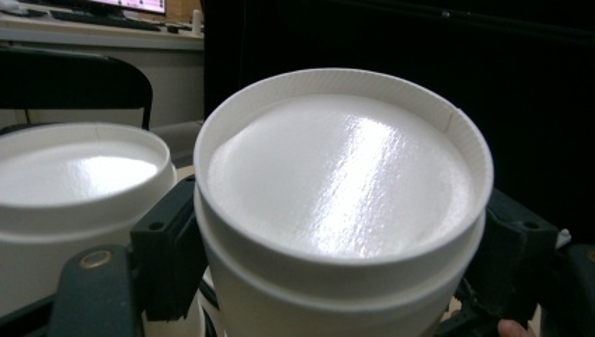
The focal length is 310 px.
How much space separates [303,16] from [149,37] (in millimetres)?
723

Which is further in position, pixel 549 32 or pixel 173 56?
pixel 173 56

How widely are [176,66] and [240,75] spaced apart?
370 mm

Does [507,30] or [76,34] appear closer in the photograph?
[507,30]

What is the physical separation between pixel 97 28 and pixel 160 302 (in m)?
1.573

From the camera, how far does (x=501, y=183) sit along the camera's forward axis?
1030mm

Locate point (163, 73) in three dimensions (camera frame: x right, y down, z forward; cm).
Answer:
(-68.5, -48.4, 154.6)

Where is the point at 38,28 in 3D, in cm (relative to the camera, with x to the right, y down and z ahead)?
(-96.1, -51.9, 112.2)

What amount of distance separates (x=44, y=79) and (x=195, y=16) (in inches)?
45.65

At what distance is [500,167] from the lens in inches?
40.22

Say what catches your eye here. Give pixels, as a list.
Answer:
- cup [340, 190]

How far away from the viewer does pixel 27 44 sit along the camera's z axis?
112.2cm

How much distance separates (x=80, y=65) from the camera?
76.2 cm

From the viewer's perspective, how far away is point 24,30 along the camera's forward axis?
1090mm

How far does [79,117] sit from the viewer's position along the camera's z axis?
1344 millimetres

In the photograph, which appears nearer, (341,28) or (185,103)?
(341,28)

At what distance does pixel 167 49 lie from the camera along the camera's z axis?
4.930 feet

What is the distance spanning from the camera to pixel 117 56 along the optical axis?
4.438ft
